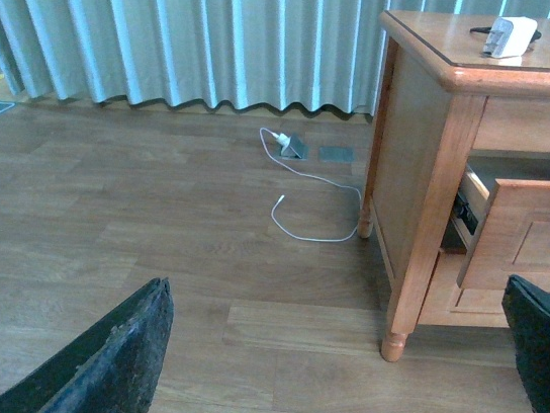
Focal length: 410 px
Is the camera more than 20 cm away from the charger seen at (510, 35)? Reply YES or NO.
YES

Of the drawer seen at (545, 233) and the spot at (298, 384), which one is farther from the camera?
the spot at (298, 384)

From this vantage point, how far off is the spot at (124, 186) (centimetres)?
120.5 cm

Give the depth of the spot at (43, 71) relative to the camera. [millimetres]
1719 mm

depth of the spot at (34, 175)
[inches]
49.4 in

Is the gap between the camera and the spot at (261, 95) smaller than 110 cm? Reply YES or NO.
NO

